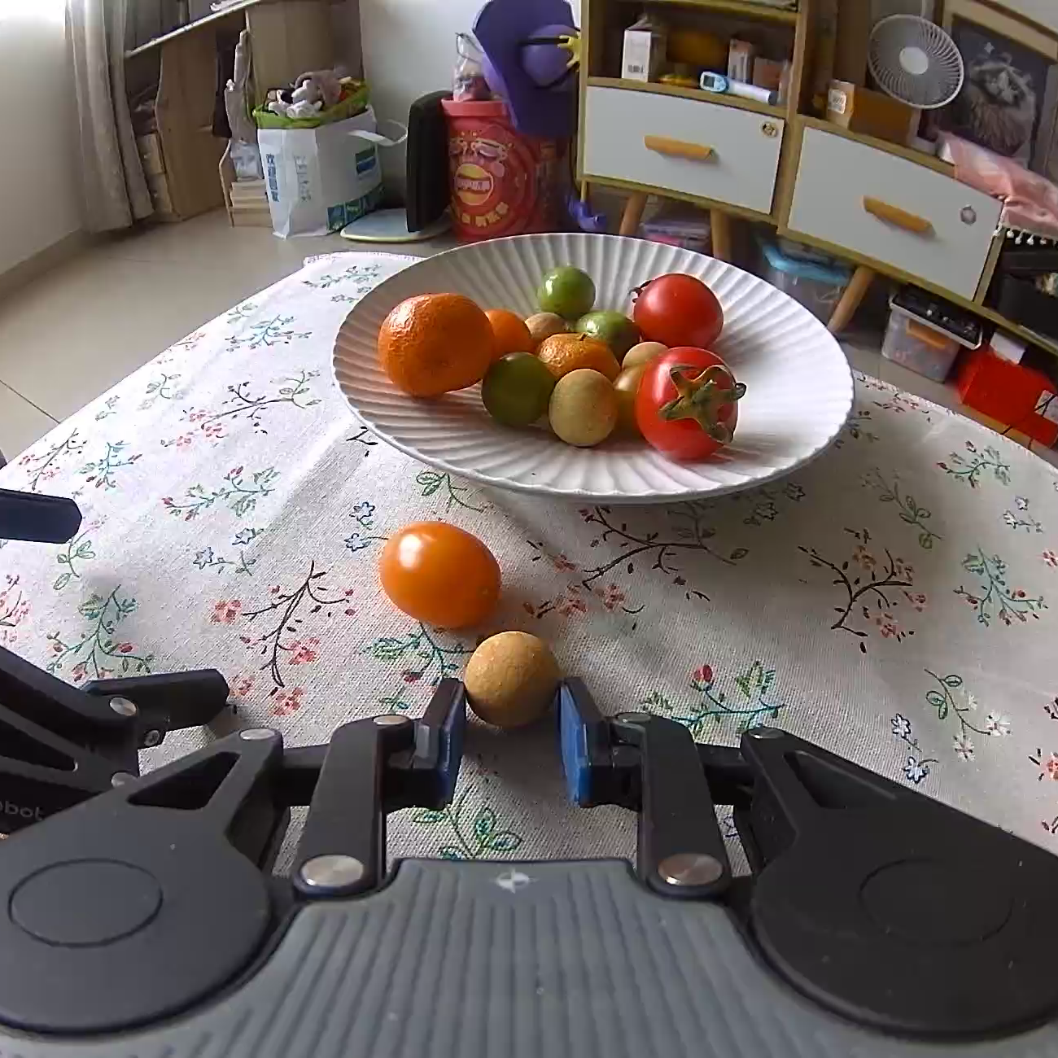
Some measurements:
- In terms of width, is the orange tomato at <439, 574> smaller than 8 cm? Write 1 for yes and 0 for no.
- 1
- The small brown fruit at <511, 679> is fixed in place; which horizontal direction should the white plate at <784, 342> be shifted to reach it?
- Left
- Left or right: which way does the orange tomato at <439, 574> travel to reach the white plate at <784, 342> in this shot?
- Right
